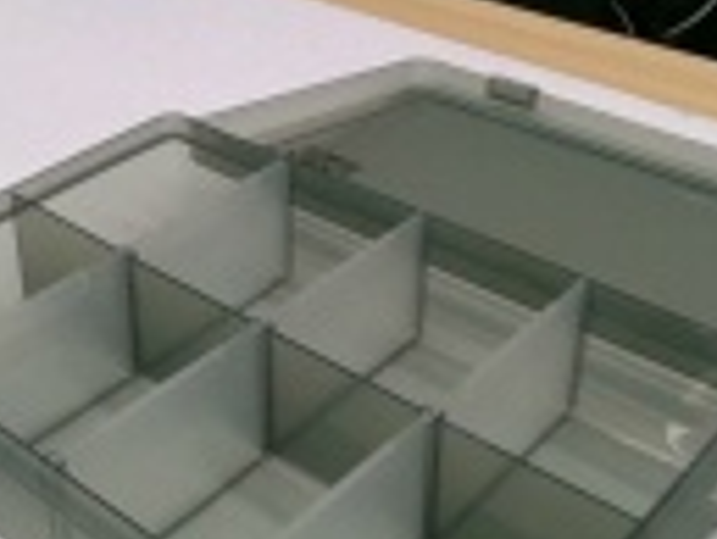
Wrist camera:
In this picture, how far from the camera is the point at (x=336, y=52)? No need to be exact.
52 centimeters
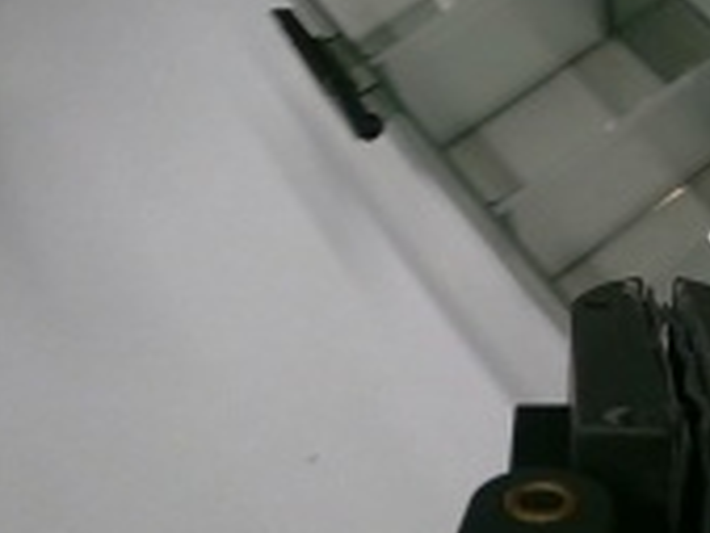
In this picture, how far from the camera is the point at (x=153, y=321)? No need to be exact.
25 centimeters
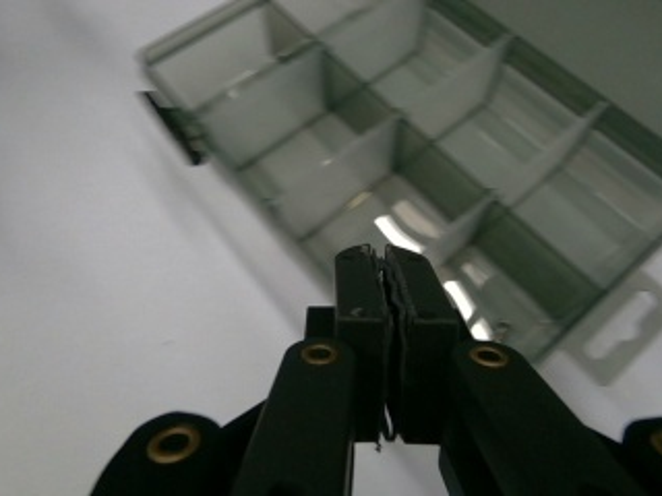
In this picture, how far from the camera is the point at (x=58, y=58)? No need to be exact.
26 centimeters
